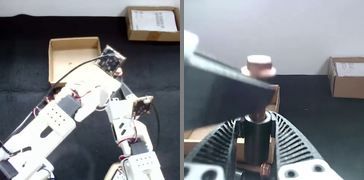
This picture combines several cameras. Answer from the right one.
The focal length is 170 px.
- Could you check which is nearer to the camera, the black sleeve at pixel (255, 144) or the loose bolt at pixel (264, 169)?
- The black sleeve.
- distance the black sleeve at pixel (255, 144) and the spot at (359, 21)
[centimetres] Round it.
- 39 cm.
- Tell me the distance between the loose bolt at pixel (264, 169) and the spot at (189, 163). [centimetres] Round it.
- 17 cm.
